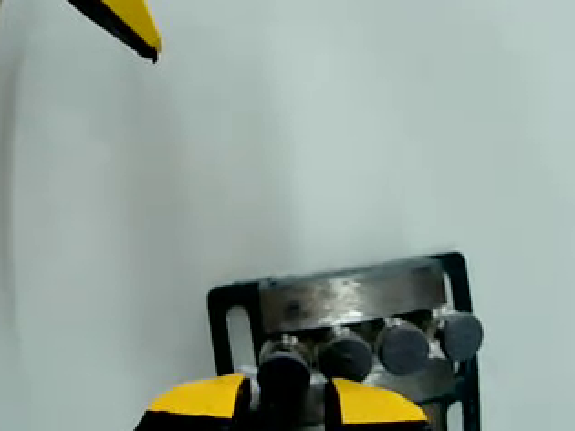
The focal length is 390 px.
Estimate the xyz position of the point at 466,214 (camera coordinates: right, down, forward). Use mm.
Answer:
(101, 0, 204)

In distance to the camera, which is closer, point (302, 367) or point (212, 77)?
point (302, 367)

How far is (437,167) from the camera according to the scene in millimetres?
208

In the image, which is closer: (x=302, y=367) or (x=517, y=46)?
(x=302, y=367)

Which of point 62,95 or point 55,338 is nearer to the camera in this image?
point 55,338

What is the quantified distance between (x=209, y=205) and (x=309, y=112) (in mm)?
76

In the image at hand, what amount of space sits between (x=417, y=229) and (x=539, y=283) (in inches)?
3.50

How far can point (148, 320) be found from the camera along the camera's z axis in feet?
0.64

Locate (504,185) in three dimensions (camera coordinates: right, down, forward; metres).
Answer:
(0.130, -0.017, 0.206)

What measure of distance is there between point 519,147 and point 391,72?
3.71 inches

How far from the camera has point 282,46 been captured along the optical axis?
0.722ft

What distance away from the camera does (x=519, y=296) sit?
7.71 inches

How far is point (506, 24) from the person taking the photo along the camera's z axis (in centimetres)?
22.6

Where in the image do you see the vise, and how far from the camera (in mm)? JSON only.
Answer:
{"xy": [353, 293], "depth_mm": 155}

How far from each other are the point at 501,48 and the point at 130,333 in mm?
297

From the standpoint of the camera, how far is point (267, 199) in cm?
20.5

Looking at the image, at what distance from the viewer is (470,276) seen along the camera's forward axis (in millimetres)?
198

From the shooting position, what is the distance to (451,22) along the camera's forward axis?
0.23 meters
